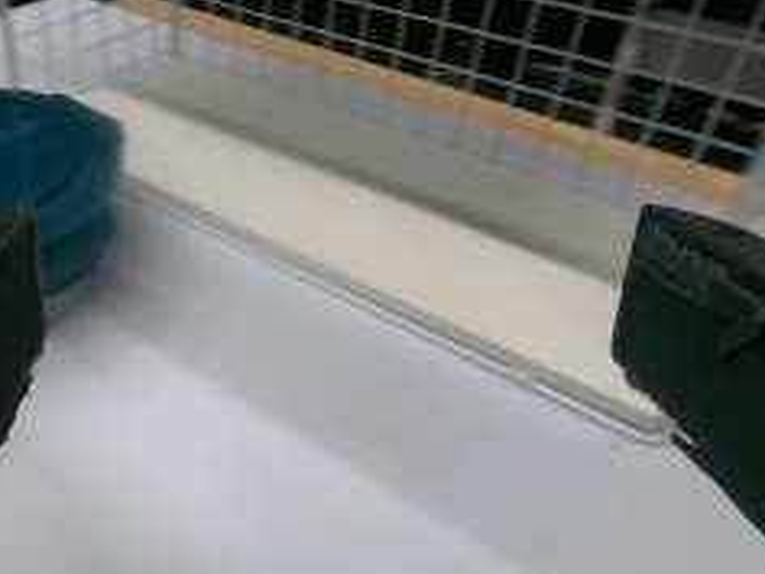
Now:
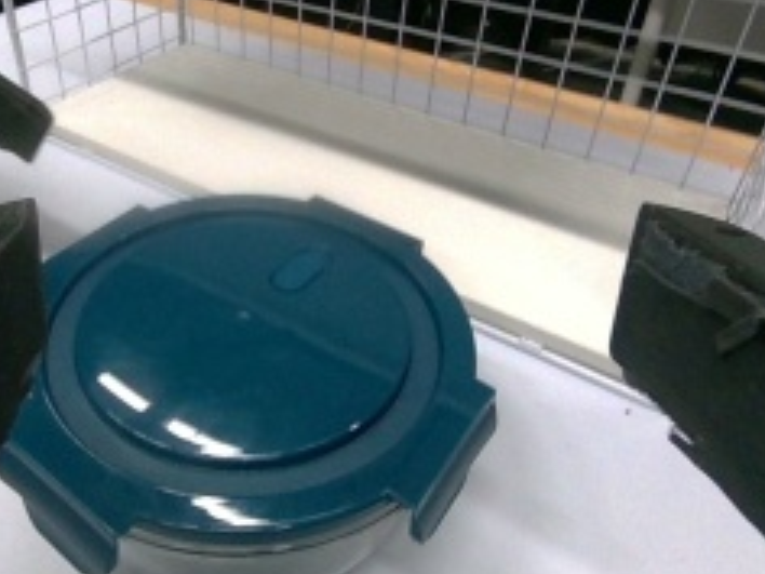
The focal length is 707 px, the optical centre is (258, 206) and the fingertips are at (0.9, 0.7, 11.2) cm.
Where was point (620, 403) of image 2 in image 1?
[608, 437]
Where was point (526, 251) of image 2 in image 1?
[515, 280]
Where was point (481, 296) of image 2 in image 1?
[471, 324]
